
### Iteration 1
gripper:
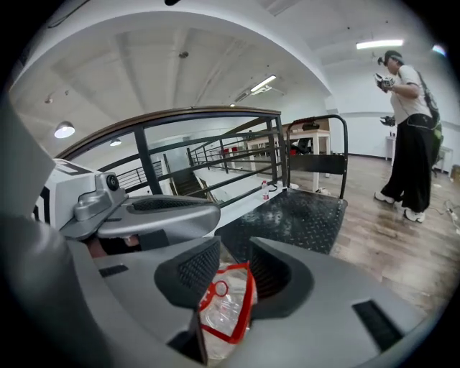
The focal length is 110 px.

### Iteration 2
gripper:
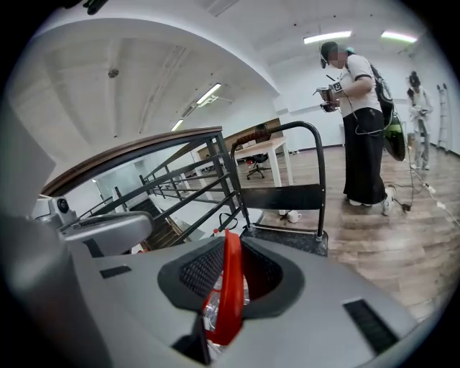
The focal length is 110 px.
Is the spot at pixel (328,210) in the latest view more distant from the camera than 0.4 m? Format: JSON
{"result": true}
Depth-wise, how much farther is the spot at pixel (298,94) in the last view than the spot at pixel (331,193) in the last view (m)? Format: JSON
{"result_m": 1.6}
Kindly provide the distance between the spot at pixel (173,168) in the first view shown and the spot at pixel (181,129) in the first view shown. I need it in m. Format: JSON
{"result_m": 2.4}
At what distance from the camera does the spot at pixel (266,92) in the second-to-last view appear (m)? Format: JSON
{"result_m": 4.3}
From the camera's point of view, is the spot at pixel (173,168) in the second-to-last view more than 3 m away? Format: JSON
{"result": true}
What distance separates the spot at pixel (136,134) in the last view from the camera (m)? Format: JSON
{"result_m": 4.3}
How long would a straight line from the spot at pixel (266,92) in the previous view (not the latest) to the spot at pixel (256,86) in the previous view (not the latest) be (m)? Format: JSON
{"result_m": 1.6}
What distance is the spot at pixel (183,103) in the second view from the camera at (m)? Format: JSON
{"result_m": 3.8}
